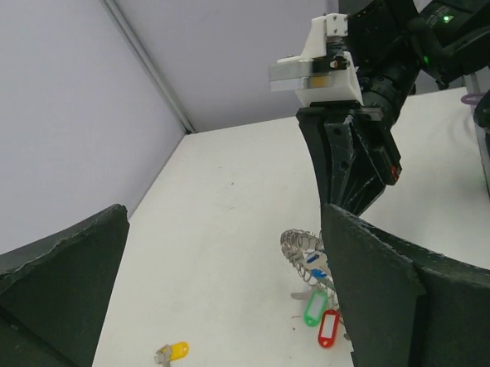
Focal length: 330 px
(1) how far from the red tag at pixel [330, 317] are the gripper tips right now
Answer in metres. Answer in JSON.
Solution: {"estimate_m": 0.346}
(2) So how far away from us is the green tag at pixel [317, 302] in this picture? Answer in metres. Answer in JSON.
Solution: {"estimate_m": 0.441}
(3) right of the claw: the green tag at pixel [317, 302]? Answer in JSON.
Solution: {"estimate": true}
